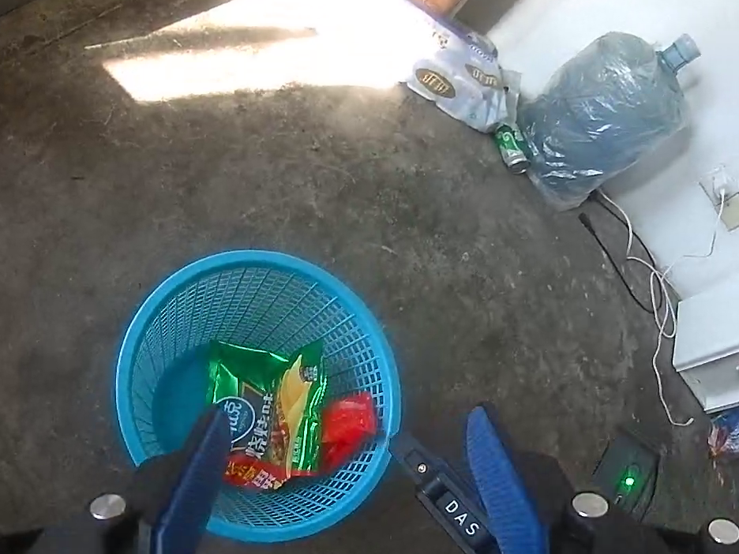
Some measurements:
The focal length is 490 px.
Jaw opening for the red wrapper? 5.1 cm
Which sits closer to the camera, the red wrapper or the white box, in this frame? the red wrapper
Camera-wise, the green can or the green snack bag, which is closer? the green snack bag
